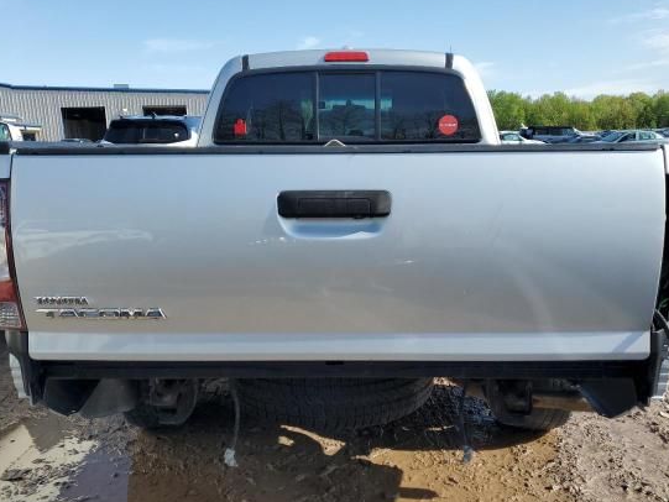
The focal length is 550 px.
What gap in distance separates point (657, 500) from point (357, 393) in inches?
66.3

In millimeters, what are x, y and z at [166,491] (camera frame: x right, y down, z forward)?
(-899, 1287, 2953)

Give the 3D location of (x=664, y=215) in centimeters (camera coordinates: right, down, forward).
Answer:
(113, -12, 186)

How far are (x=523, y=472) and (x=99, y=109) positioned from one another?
38756 mm

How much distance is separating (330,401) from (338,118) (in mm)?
1982

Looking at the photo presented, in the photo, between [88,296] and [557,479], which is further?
[557,479]

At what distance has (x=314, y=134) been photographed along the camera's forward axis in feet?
12.1

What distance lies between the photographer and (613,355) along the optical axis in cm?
201

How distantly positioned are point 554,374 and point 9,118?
1539cm

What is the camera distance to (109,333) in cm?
210

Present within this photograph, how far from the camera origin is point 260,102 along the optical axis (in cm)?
378

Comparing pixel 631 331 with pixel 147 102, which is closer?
pixel 631 331

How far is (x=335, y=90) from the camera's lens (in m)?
3.69

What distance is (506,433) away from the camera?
11.4ft

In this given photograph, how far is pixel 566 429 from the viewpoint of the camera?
11.5ft

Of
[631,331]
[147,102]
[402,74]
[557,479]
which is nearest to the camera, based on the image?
[631,331]

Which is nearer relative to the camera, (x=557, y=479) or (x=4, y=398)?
(x=557, y=479)

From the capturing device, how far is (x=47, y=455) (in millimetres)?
3365

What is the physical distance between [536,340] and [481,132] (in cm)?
201

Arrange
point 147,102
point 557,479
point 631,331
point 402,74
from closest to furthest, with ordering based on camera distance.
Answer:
point 631,331
point 557,479
point 402,74
point 147,102

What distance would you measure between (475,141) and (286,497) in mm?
2473

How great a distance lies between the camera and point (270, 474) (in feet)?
10.1

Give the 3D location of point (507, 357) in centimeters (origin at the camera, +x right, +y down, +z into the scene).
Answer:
(65, 40, 205)
